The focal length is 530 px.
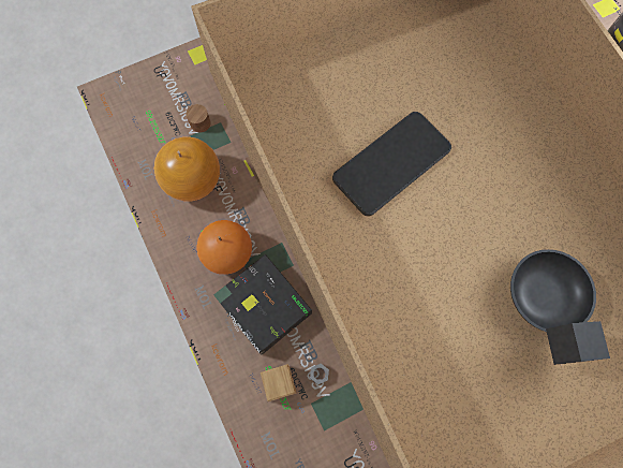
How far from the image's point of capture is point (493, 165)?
64.6 centimetres

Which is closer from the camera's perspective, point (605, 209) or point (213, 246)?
point (213, 246)

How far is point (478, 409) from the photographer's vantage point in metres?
0.560

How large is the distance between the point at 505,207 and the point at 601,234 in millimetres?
116

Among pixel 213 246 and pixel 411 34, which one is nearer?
pixel 213 246

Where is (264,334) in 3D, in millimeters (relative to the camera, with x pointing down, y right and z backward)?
(106, -50, -558)

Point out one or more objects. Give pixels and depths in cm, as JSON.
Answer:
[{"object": "cylinder", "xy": [198, 118], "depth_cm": 63.9}, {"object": "cube", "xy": [577, 342], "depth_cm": 51.2}, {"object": "phone", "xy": [391, 163], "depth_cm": 63.6}]

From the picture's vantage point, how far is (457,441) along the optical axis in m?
0.550

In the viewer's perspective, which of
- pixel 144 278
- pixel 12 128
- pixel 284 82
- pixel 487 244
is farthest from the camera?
pixel 12 128

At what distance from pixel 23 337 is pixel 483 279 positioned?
48.46 inches

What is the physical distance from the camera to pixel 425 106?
670mm

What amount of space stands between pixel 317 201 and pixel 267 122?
12.2 centimetres

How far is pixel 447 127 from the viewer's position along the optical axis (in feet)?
2.169

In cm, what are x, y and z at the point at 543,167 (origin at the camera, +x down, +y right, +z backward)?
(-8.1, 28.5, -64.5)

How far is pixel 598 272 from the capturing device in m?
0.606

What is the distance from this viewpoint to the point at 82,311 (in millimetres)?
1387

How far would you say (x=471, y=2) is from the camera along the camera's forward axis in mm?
718

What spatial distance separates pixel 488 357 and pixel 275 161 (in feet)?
1.102
